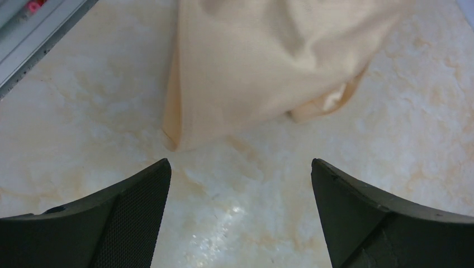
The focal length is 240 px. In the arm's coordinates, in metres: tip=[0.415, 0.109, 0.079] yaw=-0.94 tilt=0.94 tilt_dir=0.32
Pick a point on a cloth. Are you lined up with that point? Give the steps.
Cloth: pixel (274, 56)
Spot straight below the gripper: (213, 157)
Error right in the picture: about 0.048 m
Error up in the picture: about 0.086 m
Picture right, in the arm's axes = (cos(yaw), sin(yaw)) = (cos(-0.94), sin(-0.94)) = (0.590, -0.808)
Picture up, in the arm's axes = (-sin(yaw), cos(yaw)) = (0.808, 0.590)
Move = error right * picture right + error up * picture up = 0.048 * (0.590, -0.808) + 0.086 * (0.808, 0.590) = (0.098, 0.012) m
New position = tip + move = (0.415, 0.109) + (0.098, 0.012) = (0.513, 0.121) m
Distance to move = sqrt(0.098^2 + 0.012^2) = 0.099 m
Lined up (within 0.02 m)? 0.099 >= 0.02, so no
